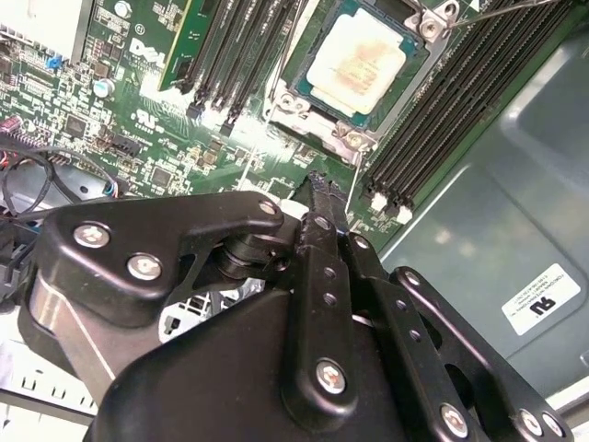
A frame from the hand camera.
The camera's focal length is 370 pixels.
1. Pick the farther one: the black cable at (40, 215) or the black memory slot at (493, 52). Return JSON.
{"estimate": "black cable"}
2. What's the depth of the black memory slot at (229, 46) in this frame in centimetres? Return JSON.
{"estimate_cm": 19.6}
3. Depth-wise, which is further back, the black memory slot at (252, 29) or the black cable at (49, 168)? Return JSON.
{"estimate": "black cable"}
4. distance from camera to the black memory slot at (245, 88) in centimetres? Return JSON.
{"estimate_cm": 20.9}
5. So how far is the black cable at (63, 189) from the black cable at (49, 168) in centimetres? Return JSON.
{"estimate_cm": 1.7}
